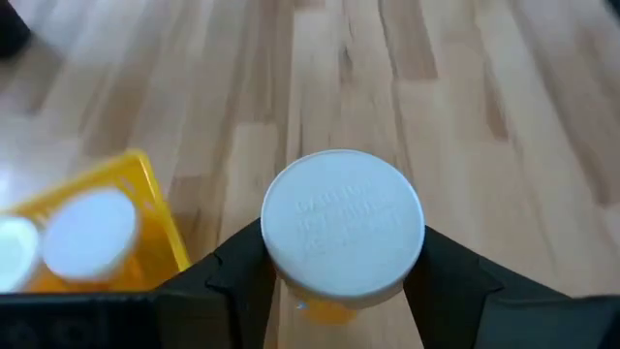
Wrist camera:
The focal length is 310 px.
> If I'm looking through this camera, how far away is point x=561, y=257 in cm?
Estimated at 19.8 centimeters.
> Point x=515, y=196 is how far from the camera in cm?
The depth is 21.9 centimeters.
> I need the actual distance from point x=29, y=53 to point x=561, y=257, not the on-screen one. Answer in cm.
About 48.1 centimeters apart.
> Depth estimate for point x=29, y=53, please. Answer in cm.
30.5 centimeters.
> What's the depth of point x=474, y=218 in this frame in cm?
21.2 centimeters or so.
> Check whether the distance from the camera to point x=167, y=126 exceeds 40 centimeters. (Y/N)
N
